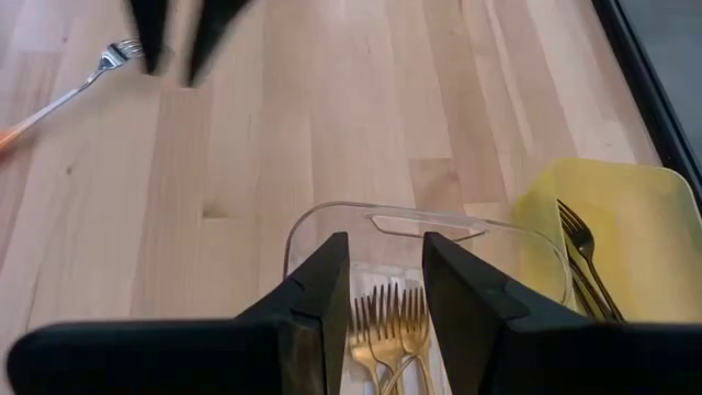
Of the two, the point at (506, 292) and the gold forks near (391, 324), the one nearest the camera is the point at (506, 292).
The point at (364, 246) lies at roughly 30.7 cm from the camera.
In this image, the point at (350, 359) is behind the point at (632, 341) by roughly 23.5 cm.
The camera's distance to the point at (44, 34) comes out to 34.7 cm.
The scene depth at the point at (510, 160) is 36.2 cm.
